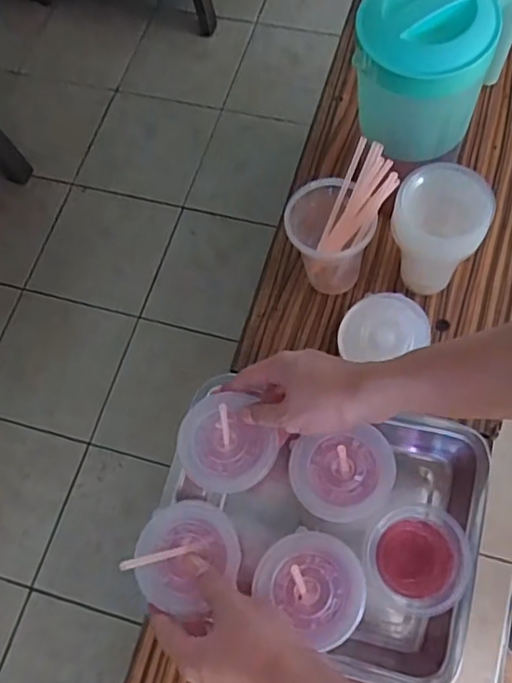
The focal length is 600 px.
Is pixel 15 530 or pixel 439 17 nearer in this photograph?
pixel 439 17

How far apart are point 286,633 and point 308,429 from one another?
152 mm

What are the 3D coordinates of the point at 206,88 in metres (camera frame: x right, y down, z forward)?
(-0.128, -0.675, 1.640)

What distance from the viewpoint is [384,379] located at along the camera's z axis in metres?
0.440

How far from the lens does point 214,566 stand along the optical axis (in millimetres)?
508

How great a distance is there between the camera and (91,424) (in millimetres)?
1321

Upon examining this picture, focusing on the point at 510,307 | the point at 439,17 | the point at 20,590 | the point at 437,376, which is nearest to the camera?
the point at 437,376

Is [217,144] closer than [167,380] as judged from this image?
No

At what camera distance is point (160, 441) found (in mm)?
1283

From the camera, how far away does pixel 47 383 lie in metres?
1.332

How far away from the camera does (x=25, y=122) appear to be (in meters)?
1.479

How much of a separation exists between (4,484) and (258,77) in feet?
3.758

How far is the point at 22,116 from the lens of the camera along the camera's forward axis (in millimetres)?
1476

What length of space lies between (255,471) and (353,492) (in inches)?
3.55

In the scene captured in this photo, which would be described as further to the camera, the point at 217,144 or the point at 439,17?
the point at 217,144

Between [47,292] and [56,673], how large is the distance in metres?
0.789

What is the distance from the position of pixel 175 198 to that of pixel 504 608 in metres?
1.143

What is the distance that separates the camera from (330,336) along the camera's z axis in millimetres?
687

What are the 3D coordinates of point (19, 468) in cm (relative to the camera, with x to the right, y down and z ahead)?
(-49.1, 26.7, 129.6)

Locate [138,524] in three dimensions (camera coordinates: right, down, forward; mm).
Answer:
(-234, 369, 1222)

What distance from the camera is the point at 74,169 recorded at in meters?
1.511

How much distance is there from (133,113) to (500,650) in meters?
1.445

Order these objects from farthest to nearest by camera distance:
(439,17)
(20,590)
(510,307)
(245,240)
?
(245,240), (20,590), (510,307), (439,17)
